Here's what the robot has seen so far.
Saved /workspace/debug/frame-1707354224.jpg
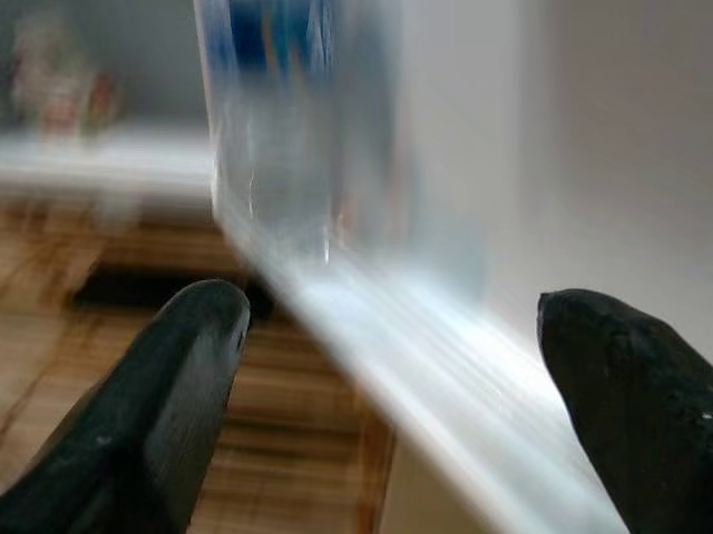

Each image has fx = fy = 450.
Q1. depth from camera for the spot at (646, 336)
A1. Around 7.0 cm.

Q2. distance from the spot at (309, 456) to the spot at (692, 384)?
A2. Around 88.0 cm.

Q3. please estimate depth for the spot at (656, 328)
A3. Around 7.2 cm.

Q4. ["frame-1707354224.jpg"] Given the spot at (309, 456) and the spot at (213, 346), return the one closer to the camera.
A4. The spot at (213, 346).

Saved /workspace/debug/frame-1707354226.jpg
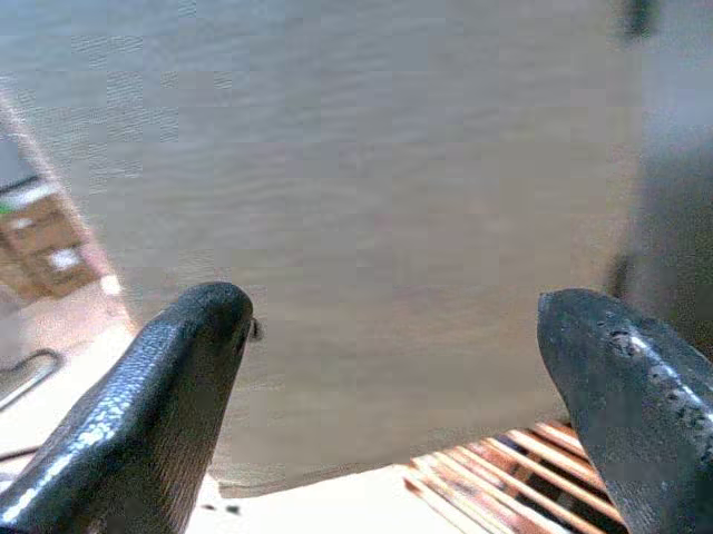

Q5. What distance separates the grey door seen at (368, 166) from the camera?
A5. Around 20.3 cm.

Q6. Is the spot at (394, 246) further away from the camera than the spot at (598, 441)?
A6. Yes.

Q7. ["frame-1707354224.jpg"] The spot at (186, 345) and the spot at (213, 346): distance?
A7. Around 0.9 cm.

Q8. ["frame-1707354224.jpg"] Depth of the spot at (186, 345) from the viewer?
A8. Around 7.0 cm.

